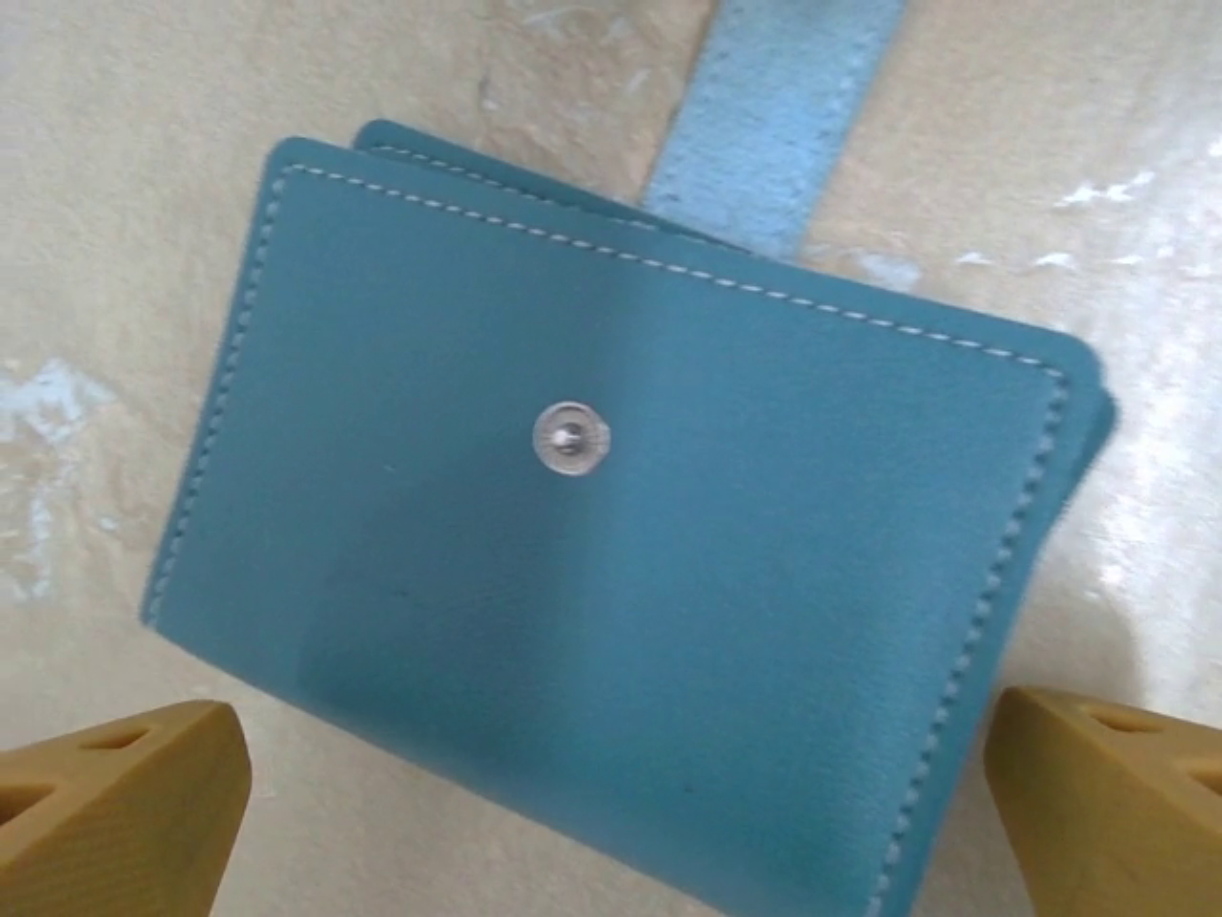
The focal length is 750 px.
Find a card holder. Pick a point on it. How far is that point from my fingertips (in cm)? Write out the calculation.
Where the fingertips would meet: pixel (609, 725), depth ~ 9.4 cm
Card holder: pixel (631, 574), depth ~ 8.7 cm
Ahead = object depth - fingertip depth = 8.7 - 9.4 = -0.7 cm
Right of the fingertips ~ 0.2 cm
Down from the fingertips ~ -2.0 cm
Straight-line distance = sqrt(ahead**2 + right**2 + down**2) = sqrt((-0.7)**2 + 0.2**2 + (-2.0)**2) = 2.1 cm
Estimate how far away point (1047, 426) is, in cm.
7.6
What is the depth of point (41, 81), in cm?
11.9
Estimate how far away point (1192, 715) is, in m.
0.09
